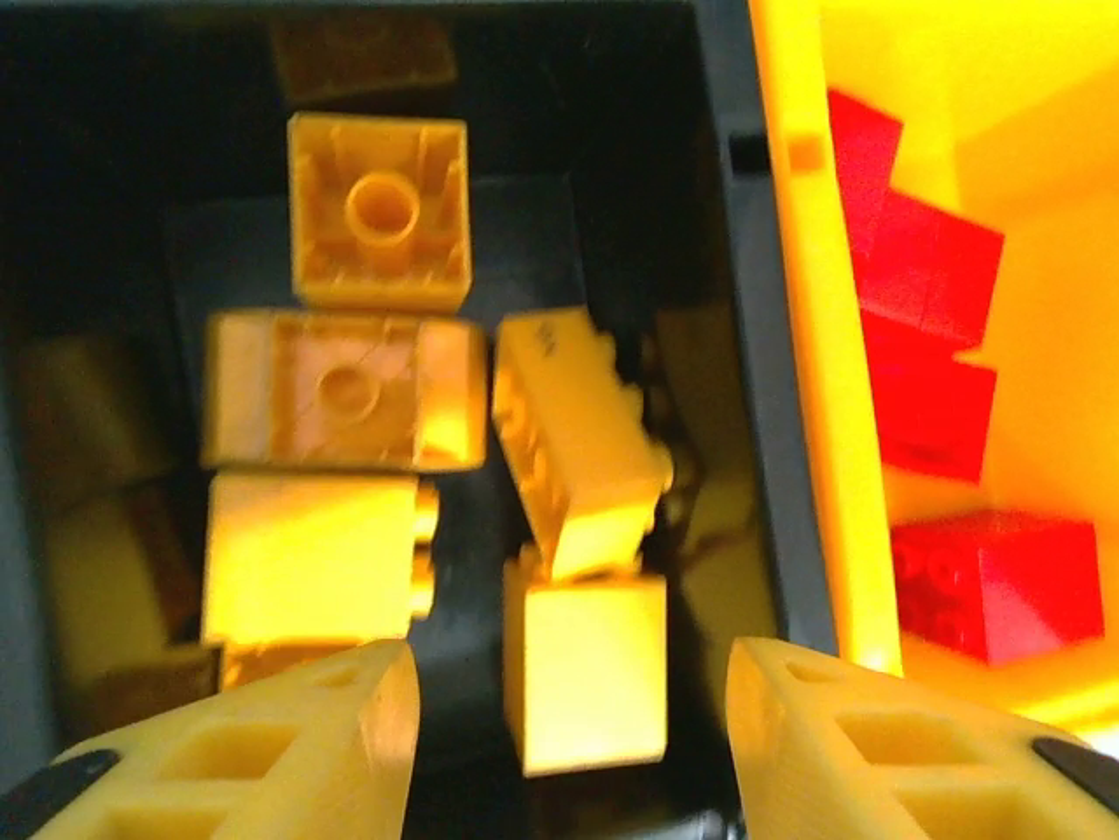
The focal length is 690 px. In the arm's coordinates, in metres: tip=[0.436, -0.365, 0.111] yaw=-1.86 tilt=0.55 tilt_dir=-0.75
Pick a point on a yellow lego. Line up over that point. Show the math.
Yellow lego: pixel (308, 389)
Where the gripper would land: (493, 581)
Offset right in the picture ≈ -0.040 m
Offset up in the picture ≈ 0.043 m
Picture right, in the arm's axes = (cos(yaw), sin(yaw)) = (cos(-1.86), sin(-1.86)) = (-0.285, -0.958)
Picture up, in the arm's axes = (-sin(yaw), cos(yaw)) = (0.958, -0.285)
Move = offset right × picture right + offset up × picture up = -0.040 × (-0.285, -0.958) + 0.043 × (0.958, -0.285) = (0.053, 0.026) m
New position = tip + move = (0.436, -0.365) + (0.053, 0.026) = (0.489, -0.339) m
Distance to move = √(0.053² + 0.026²) = 0.059 m
Lined up to begin with (within 0.02 m)? 0.059 ≥ 0.02, so no
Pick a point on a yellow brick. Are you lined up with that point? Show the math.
Yellow brick: pixel (584, 643)
Where the gripper would land: (493, 581)
Offset right in the picture ≈ 0.017 m
Offset up in the picture ≈ -0.011 m
Picture right, in the arm's axes = (cos(yaw), sin(yaw)) = (cos(-1.86), sin(-1.86)) = (-0.285, -0.958)
Picture up, in the arm's axes = (-sin(yaw), cos(yaw)) = (0.958, -0.285)
Move = offset right × picture right + offset up × picture up = 0.017 × (-0.285, -0.958) + (-0.011) × (0.958, -0.285) = (-0.015, -0.013) m
New position = tip + move = (0.436, -0.365) + (-0.015, -0.013) = (0.421, -0.378) m
Distance to move = √((-0.015)² + (-0.013)²) = 0.01985 m
Lined up (within 0.02 m)? 0.01985 < 0.02, so yes
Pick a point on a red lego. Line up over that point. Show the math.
Red lego: pixel (997, 585)
Where the gripper would land: (493, 581)
Offset right in the picture ≈ 0.126 m
Offset up in the picture ≈ -0.005 m
Picture right, in the arm's axes = (cos(yaw), sin(yaw)) = (cos(-1.86), sin(-1.86)) = (-0.285, -0.958)
Picture up, in the arm's axes = (-sin(yaw), cos(yaw)) = (0.958, -0.285)
Move = offset right × picture right + offset up × picture up = 0.126 × (-0.285, -0.958) + (-0.005) × (0.958, -0.285) = (-0.041, -0.119) m
New position = tip + move = (0.436, -0.365) + (-0.041, -0.119) = (0.395, -0.484) m
Distance to move = √((-0.041)² + (-0.119)²) = 0.126 m
Lined up to begin with (within 0.02 m)? 0.126 ≥ 0.02, so no
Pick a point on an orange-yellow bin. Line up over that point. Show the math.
Orange-yellow bin: pixel (1000, 88)
Where the gripper would land: (493, 581)
Offset right in the picture ≈ 0.134 m
Offset up in the picture ≈ 0.124 m
Picture right, in the arm's axes = (cos(yaw), sin(yaw)) = (cos(-1.86), sin(-1.86)) = (-0.285, -0.958)
Picture up, in the arm's axes = (-sin(yaw), cos(yaw)) = (0.958, -0.285)
Move = offset right × picture right + offset up × picture up = 0.134 × (-0.285, -0.958) + 0.124 × (0.958, -0.285) = (0.081, -0.164) m
New position = tip + move = (0.436, -0.365) + (0.081, -0.164) = (0.517, -0.529) m
Distance to move = √(0.081² + (-0.164)²) = 0.183 m
Lined up to begin with (within 0.02 m)? 0.183 ≥ 0.02, so no
